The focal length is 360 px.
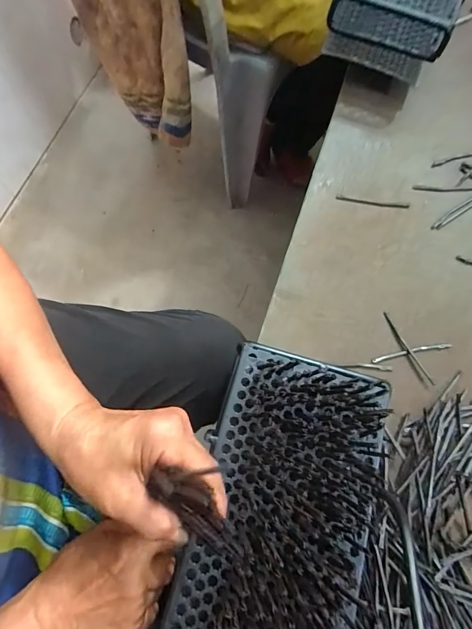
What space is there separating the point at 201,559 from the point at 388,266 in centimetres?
37.1

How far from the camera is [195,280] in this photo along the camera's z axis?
1.048m

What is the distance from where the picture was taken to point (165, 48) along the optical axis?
0.637 meters

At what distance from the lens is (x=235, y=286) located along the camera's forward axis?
1028mm

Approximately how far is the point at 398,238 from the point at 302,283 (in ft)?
0.457

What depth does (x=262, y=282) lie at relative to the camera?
100.5 centimetres

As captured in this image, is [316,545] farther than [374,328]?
No

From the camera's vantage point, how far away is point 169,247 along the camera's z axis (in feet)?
3.562

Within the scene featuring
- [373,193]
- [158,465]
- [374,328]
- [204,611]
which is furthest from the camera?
[373,193]

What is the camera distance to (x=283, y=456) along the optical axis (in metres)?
0.309

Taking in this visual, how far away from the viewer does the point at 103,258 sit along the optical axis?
1.049 metres

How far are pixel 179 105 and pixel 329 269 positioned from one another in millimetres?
514

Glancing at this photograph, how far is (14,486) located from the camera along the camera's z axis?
311 millimetres

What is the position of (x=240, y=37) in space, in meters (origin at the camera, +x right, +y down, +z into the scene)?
(0.008, -0.485, 0.632)

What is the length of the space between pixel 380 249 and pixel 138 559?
412 mm

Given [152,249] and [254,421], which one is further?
[152,249]

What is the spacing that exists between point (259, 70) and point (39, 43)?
78.6cm

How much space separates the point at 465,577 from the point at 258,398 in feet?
0.900

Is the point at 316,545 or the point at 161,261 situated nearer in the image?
the point at 316,545

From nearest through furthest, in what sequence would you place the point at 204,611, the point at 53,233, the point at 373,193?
the point at 204,611
the point at 373,193
the point at 53,233

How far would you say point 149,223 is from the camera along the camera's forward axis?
3.628 feet

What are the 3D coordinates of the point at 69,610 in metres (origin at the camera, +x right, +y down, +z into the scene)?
(-0.129, 0.229, 0.279)

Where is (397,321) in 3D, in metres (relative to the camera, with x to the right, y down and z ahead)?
(0.193, 0.008, 0.432)
